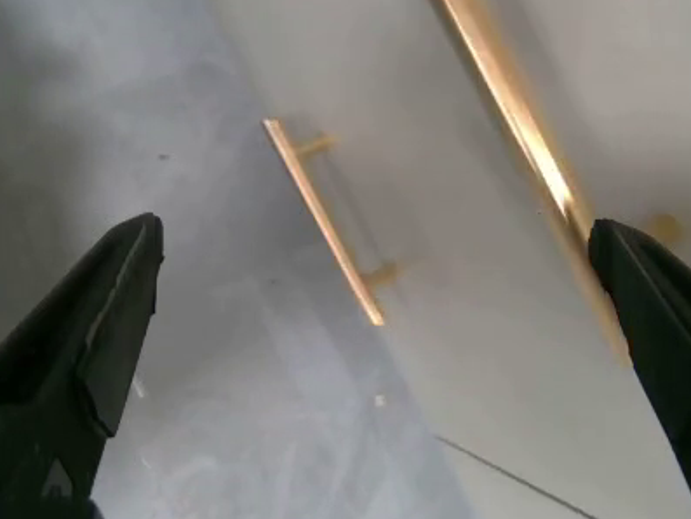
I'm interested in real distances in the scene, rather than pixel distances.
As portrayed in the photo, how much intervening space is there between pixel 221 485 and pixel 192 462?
0.04 meters

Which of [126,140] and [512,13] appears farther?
[126,140]

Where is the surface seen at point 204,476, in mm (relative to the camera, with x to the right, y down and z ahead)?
(-137, 206, 548)

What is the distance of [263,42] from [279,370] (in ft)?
1.02

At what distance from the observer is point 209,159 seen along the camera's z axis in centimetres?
56.4

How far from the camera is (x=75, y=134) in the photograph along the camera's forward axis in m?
0.54

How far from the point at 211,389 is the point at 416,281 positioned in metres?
0.28

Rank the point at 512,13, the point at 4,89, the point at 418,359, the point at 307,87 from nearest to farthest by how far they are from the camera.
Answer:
the point at 512,13 < the point at 307,87 < the point at 418,359 < the point at 4,89

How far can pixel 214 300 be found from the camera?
1.830 feet

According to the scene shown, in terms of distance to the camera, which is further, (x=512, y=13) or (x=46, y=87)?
(x=46, y=87)

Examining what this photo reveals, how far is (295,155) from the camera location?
0.38 m

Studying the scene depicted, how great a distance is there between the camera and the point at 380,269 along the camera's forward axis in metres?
0.39

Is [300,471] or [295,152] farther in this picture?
[300,471]

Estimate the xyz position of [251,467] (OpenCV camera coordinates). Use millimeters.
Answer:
(-93, 201, 558)

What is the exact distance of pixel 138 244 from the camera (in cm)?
11.3

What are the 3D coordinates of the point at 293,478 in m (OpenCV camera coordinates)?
(-0.054, 0.214, 0.566)

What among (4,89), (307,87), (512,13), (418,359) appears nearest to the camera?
(512,13)

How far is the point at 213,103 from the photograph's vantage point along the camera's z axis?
567 mm

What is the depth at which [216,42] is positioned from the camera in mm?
574

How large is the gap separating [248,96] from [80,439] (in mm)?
527

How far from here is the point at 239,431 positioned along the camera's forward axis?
55.7 centimetres

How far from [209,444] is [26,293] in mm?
222

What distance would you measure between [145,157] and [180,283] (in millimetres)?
126
